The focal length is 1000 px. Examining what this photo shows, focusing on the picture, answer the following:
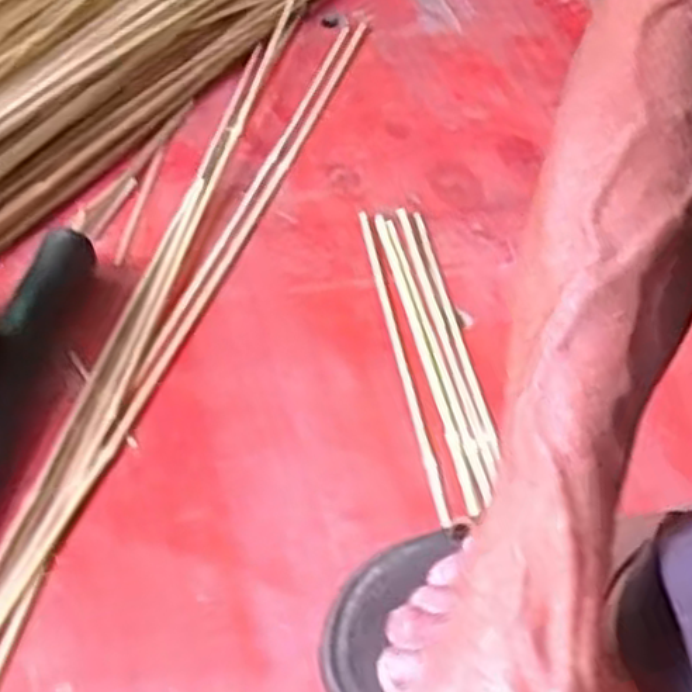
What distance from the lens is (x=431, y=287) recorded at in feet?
1.998

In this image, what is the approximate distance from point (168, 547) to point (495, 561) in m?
0.193

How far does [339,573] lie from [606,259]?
21.4cm

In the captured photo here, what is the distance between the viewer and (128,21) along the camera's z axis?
27.92 inches

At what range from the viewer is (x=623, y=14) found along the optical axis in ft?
1.162

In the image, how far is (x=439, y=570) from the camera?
1.494ft

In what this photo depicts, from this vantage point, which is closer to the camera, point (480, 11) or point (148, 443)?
point (148, 443)

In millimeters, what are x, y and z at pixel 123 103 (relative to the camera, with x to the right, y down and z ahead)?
(-153, -167, 674)

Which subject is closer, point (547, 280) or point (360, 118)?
point (547, 280)

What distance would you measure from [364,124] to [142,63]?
164mm

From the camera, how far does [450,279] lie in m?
0.616

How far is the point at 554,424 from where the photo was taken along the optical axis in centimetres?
33.9

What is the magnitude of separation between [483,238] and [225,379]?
7.81 inches

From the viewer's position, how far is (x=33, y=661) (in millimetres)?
431

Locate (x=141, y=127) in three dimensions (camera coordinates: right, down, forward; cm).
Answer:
(-14.2, -15.1, 68.0)

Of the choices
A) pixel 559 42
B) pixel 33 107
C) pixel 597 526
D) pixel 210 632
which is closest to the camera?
pixel 597 526

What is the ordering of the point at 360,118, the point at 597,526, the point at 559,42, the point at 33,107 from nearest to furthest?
the point at 597,526 < the point at 33,107 < the point at 360,118 < the point at 559,42

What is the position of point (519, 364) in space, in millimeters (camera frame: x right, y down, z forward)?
(62, 7, 361)

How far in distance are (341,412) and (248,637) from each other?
138mm

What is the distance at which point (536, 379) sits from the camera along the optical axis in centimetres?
34.6

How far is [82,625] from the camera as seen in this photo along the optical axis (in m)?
0.445

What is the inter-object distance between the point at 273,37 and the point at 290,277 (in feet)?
0.839

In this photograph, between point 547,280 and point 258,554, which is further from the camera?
point 258,554
